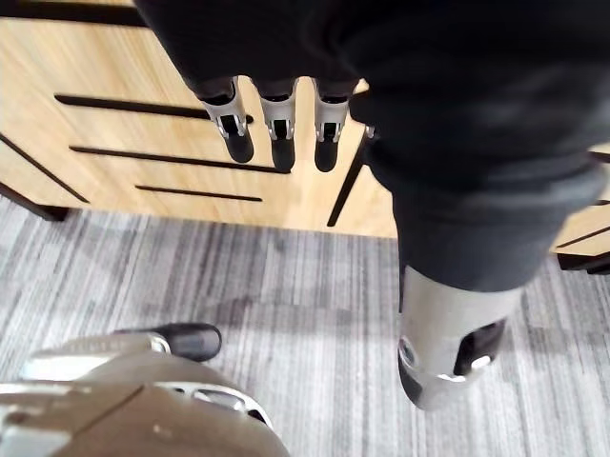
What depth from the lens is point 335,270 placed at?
24.39 inches

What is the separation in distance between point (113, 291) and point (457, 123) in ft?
2.172

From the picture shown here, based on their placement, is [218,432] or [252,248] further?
[252,248]

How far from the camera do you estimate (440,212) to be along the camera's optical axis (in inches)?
2.52

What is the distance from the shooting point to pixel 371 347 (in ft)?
1.865

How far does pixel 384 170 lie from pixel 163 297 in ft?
1.952

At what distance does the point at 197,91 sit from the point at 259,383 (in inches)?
20.85

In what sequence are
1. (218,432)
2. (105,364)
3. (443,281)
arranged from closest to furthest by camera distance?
1. (443,281)
2. (218,432)
3. (105,364)

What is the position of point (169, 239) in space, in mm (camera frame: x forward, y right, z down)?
(606, -303, 4)

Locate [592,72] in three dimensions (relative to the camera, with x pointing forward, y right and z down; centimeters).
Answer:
(4.3, 4.2, -2.5)

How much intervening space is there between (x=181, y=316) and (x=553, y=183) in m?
0.603

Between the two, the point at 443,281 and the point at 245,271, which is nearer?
the point at 443,281

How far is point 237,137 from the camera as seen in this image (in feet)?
0.507

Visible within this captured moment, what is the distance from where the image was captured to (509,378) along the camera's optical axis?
597 millimetres

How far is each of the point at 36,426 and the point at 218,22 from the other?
0.571ft

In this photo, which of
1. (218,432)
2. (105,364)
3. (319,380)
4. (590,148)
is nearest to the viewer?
(590,148)

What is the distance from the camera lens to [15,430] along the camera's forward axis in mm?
119

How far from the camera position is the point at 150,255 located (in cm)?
58.8

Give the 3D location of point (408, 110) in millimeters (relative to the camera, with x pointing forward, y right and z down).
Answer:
(57, 19, -25)

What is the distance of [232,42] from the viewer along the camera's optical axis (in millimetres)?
72

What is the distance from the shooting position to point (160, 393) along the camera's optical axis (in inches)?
6.19

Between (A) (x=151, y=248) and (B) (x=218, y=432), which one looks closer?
(B) (x=218, y=432)

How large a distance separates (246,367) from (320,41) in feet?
1.844
